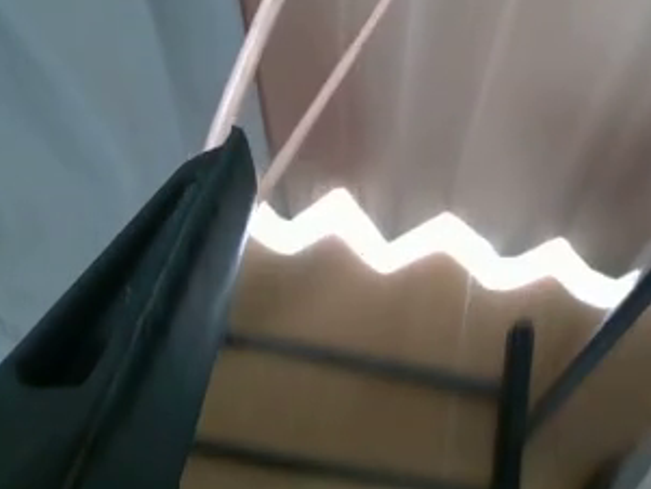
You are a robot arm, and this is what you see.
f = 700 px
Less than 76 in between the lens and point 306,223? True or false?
true
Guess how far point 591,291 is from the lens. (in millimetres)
1070 mm
